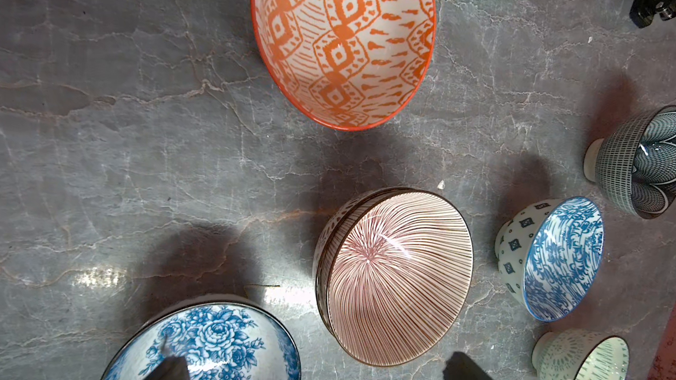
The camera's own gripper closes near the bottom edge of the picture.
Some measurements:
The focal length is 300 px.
In which direction and by how much should the end effector translate sideways to align with the striped bowl at pixel [393, 252]? (Unit: metres) Answer in a sentence.
Answer:
Measured sideways from the fingers, the position of the striped bowl at pixel [393, 252] is 0.064 m right.
L/R offset to the wide blue-and-white floral ceramic bowl at pixel [234, 342] from the tips? (Unit: metres) Answer in a sentence.
Answer:
Centering the tool tip on the wide blue-and-white floral ceramic bowl at pixel [234, 342] calls for a sideways translation of 0.061 m left.
How far forward, along the gripper's axis, is the wide blue-and-white floral ceramic bowl at pixel [234, 342] from the tips of the jaws? (Unit: metres) Answer in a sentence.
Answer:
Measured along the approach axis, the fingertips are short of the wide blue-and-white floral ceramic bowl at pixel [234, 342] by 0.094 m.
Tell me the along-axis distance from the gripper's tips to the striped bowl at pixel [393, 252]. (Unit: metres) Answer in a sentence.
Answer:
Ignoring sideways offset, the striped bowl at pixel [393, 252] is ahead of the fingertips along the gripper's axis by 0.137 m.
